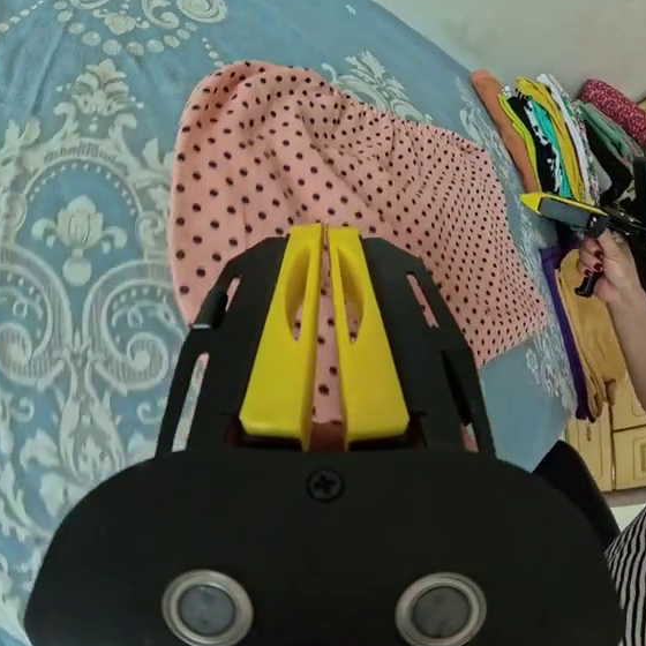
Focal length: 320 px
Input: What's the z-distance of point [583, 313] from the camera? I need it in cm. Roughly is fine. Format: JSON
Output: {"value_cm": 77}
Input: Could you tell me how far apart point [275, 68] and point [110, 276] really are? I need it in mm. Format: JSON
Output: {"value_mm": 301}
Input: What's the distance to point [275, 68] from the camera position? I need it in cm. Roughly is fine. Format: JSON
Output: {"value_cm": 30}
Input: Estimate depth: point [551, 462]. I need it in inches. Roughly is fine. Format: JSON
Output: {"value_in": 22}
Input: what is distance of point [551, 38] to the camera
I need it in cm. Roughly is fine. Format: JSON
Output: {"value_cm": 73}
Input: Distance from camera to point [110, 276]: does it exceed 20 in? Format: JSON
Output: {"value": false}
